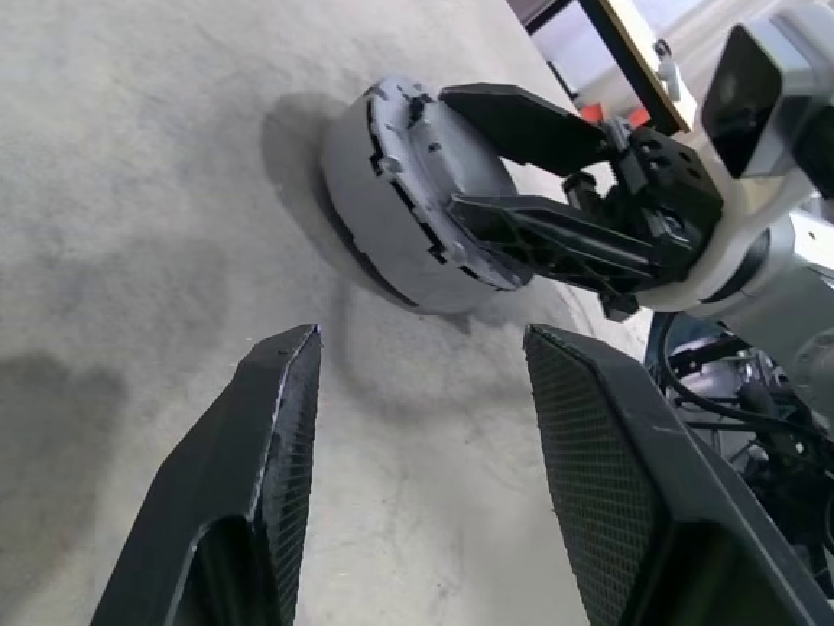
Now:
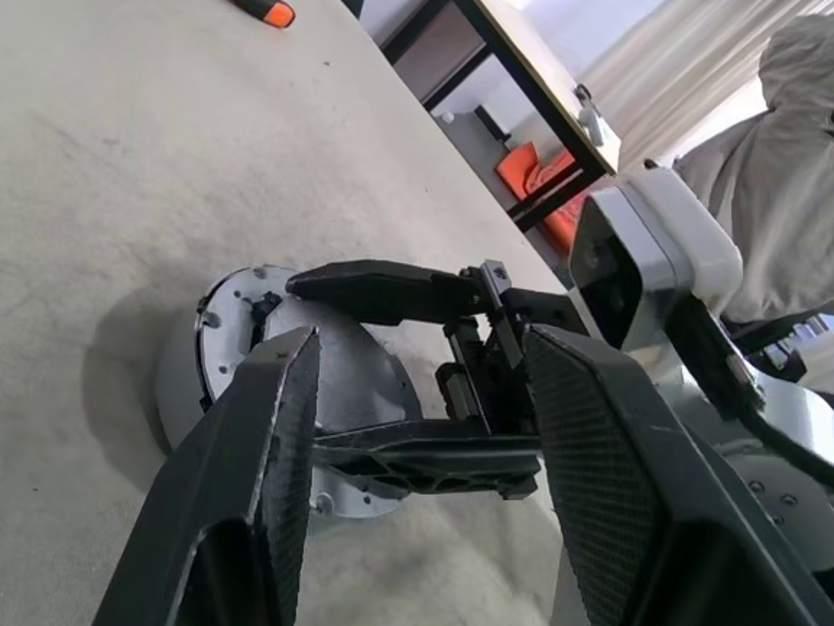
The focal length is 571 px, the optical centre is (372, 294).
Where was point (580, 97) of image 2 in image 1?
[659, 53]
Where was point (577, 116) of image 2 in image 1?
[656, 69]
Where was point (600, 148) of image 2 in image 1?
[677, 103]
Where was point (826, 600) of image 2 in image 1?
on the gripper
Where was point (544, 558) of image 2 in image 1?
hidden
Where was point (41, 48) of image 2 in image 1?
out of view
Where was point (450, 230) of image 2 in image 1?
hidden
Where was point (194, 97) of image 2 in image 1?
out of view
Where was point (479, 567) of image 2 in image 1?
hidden
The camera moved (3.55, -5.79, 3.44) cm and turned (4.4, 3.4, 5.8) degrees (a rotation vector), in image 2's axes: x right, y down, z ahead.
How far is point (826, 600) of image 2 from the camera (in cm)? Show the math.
Same point in image 1: it moves with the camera, so can't triangulate
Depth by eye ~ 5.5 cm
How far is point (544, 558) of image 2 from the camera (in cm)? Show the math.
Same point in image 1: hidden, so can't triangulate
Depth by eye ~ 27.7 cm
